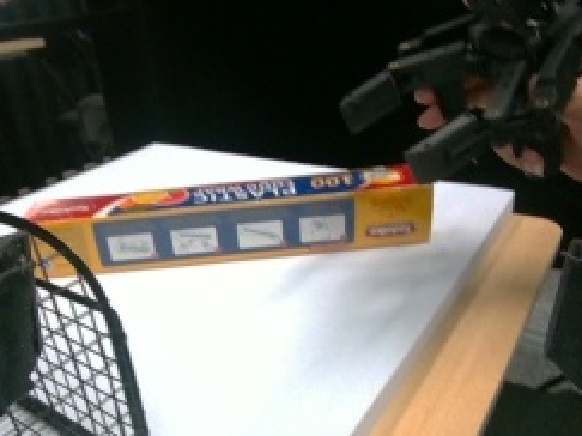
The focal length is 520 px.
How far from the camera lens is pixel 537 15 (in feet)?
0.96

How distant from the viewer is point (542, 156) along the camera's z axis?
0.34 meters

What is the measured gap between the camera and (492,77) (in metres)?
0.32

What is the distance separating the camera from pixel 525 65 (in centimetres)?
29.0

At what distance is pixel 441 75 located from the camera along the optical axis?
34.3cm

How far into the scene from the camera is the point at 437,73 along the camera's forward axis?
34.4 centimetres

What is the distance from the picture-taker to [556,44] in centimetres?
28.7

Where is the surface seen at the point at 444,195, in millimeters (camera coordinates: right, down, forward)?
(154, -22, 544)

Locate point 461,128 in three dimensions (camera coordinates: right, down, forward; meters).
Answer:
(0.085, -0.045, 0.273)

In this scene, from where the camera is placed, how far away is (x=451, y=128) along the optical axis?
0.906 feet

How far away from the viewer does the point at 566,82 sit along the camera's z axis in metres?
0.28
